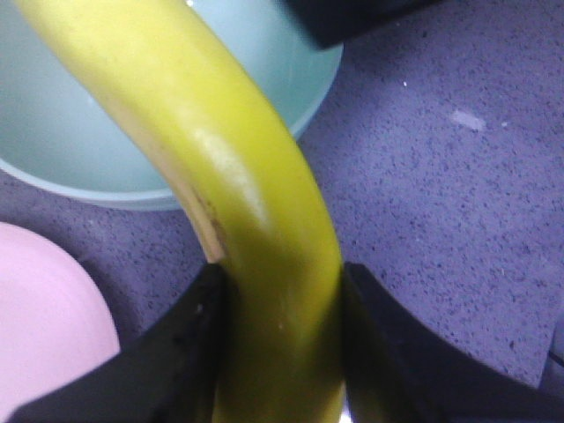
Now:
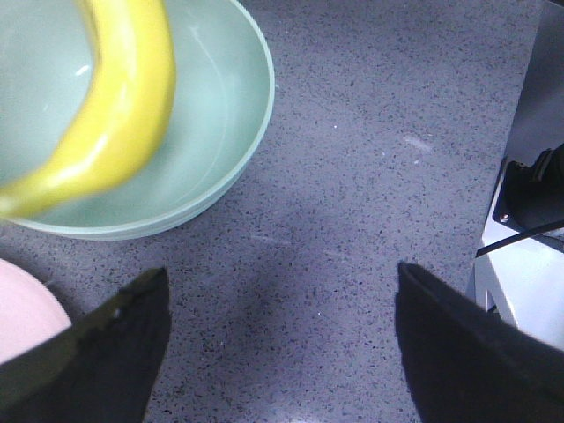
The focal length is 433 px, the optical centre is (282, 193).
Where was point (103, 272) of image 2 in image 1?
[143, 248]
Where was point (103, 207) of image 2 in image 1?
[141, 173]
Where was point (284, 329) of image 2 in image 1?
hidden
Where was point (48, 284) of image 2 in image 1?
[82, 259]
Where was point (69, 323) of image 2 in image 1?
[105, 306]
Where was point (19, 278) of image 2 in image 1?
[50, 252]
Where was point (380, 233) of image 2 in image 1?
[462, 207]
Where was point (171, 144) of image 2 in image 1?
hidden
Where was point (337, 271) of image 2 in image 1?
[410, 251]
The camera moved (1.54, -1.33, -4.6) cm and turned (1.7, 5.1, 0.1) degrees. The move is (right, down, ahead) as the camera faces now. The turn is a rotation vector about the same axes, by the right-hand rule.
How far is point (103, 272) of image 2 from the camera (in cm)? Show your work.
In image 1: (143, 248)
Lens distortion: small
With the camera's turn undone = (143, 248) rotated by (-1.7, -5.1, -0.1) degrees = (99, 263)
Disparity in y = 263 - 272 = -9 px, too small to triangulate
Depth by eye ~ 30.5 cm
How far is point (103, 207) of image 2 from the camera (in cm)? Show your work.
In image 1: (141, 173)
Lens distortion: small
With the camera's turn undone = (141, 173) rotated by (-1.7, -5.1, -0.1) degrees = (97, 186)
Disparity in y = 186 - 207 = -21 px
Pixels from centre = 186 - 193 = -7 px
Depth = (focal length * move down - pixels from centre * move ahead) / disparity = (433 * (-1.33) - (-7) * (-4.6)) / (-21) = (-575.89 - 32.2) / (-21) = -608.09 / (-21) = 29.0 cm
